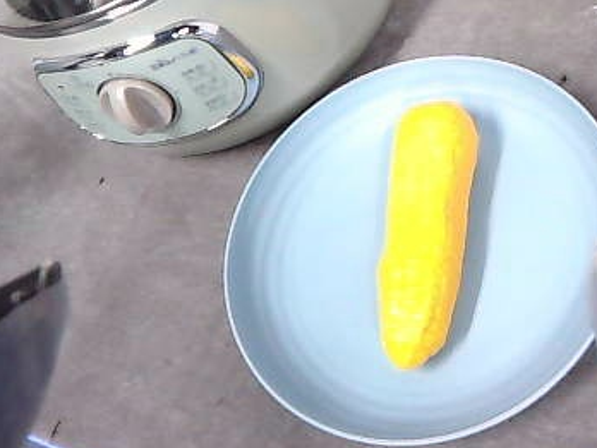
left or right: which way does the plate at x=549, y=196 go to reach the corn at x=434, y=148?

Left.

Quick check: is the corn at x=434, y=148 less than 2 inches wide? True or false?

True.

